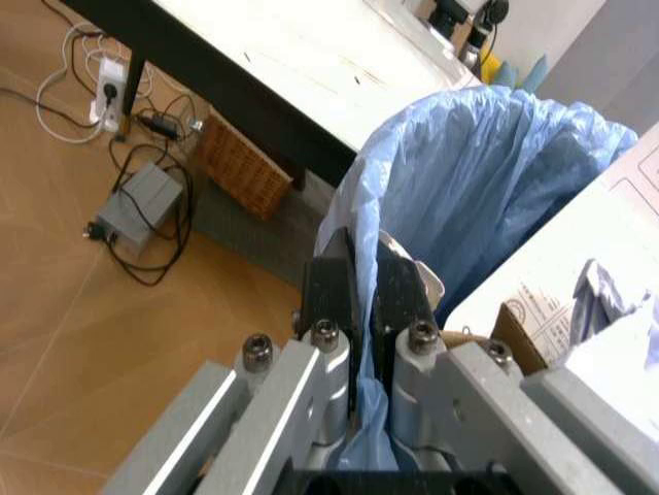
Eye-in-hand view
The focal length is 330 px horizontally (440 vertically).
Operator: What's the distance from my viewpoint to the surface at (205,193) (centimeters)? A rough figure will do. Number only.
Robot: 106
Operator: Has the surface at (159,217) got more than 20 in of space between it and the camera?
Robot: yep
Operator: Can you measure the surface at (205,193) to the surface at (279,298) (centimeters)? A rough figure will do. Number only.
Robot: 36
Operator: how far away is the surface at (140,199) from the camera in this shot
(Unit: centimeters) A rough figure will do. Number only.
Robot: 99
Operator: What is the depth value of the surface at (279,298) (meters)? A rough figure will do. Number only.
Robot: 1.17
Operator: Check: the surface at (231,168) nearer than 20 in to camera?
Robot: nope
